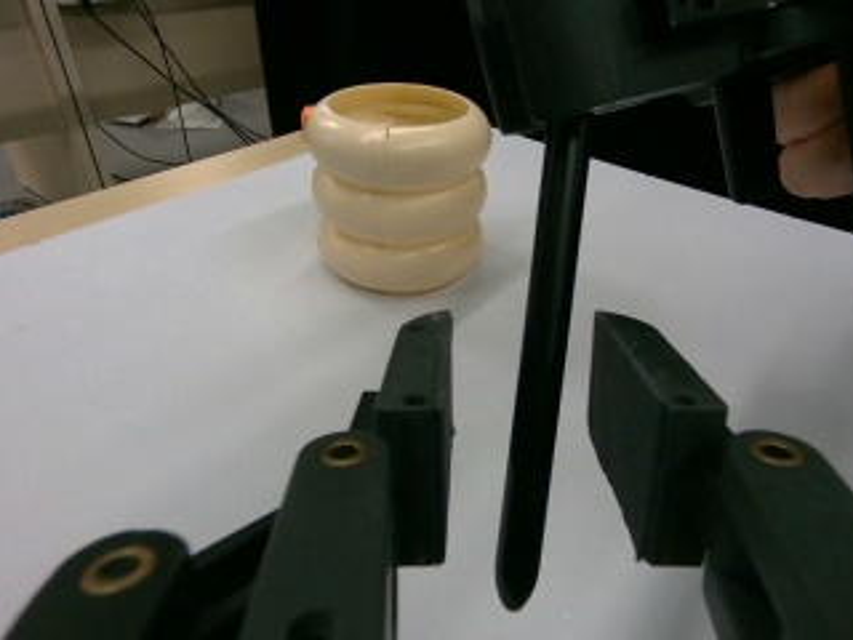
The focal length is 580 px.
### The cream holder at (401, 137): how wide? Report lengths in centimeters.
9.7 cm

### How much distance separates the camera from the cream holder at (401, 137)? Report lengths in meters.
0.287 m

